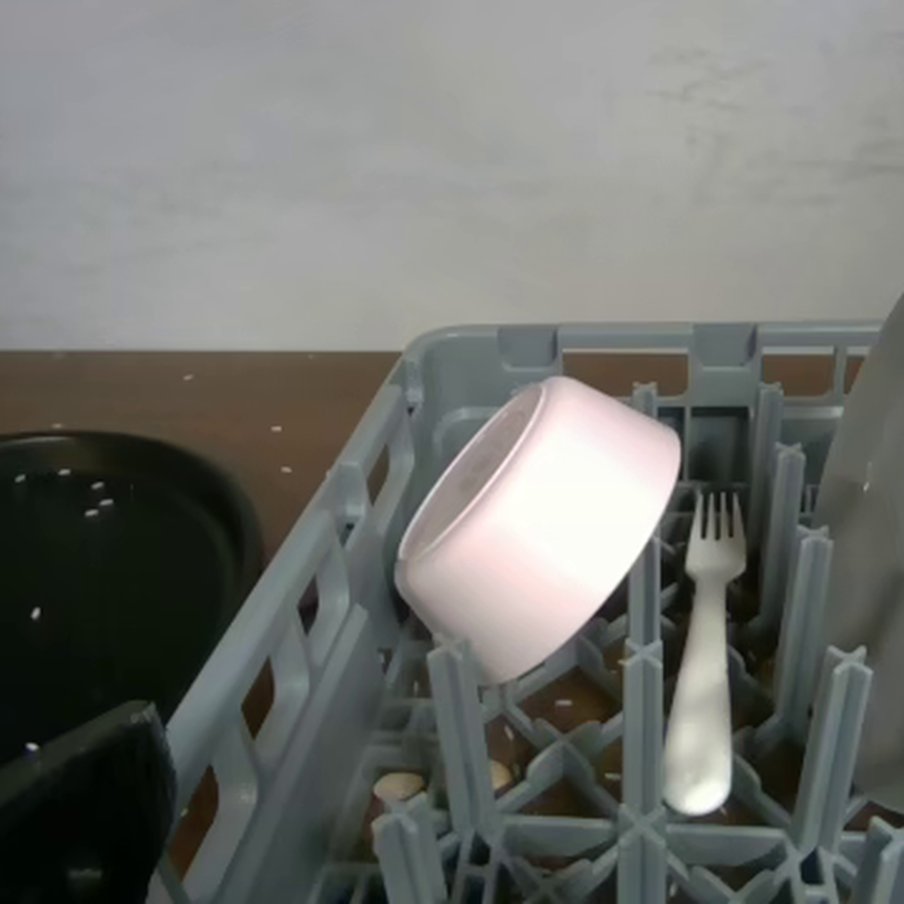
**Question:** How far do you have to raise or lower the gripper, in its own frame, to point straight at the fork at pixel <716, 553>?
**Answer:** 116 millimeters down

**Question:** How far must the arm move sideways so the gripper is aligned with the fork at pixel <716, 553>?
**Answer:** 68 millimeters right

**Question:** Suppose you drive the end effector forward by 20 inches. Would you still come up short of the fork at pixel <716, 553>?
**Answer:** No

